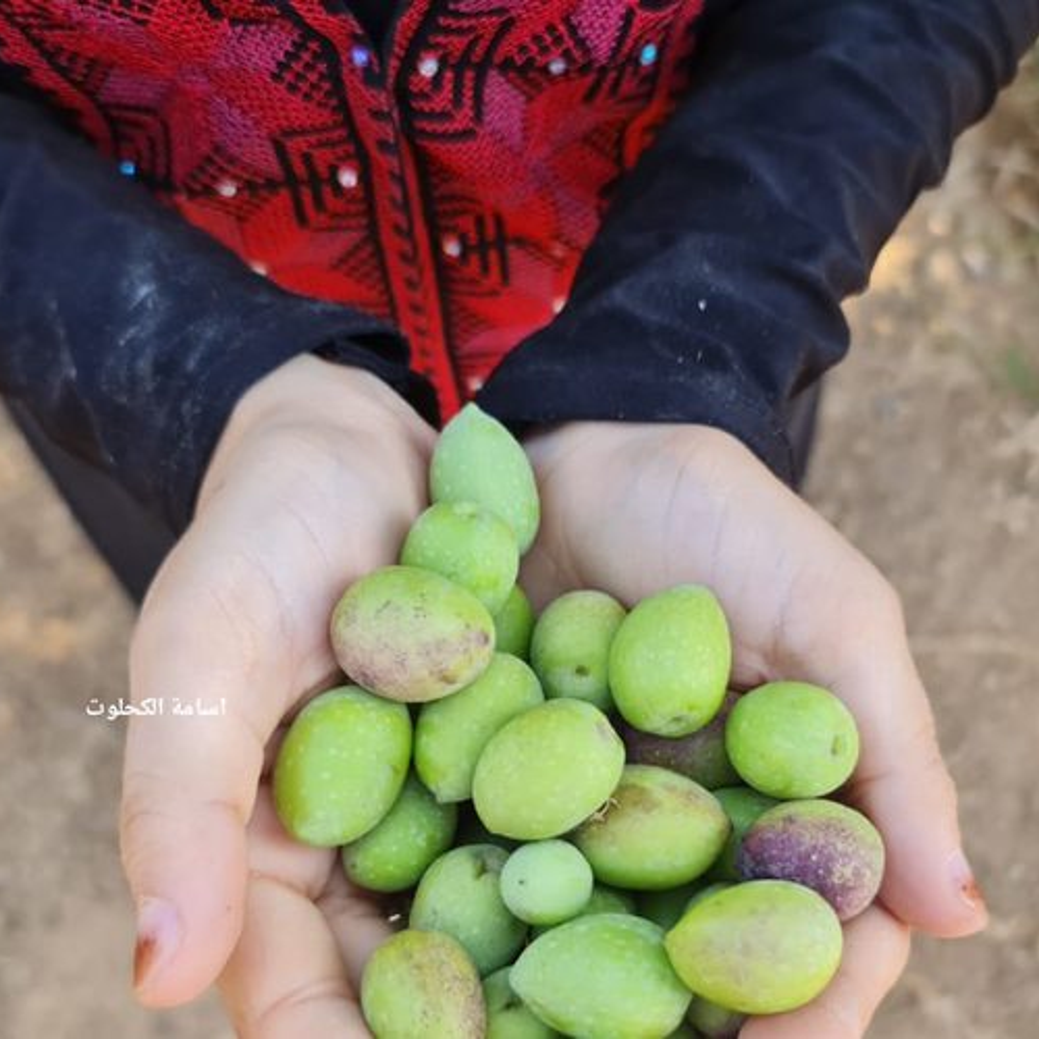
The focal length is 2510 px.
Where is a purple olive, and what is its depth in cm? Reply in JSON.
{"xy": [817, 853], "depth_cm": 40.8}
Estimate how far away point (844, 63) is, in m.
0.474
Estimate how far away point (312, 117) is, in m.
0.457
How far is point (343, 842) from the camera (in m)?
0.424
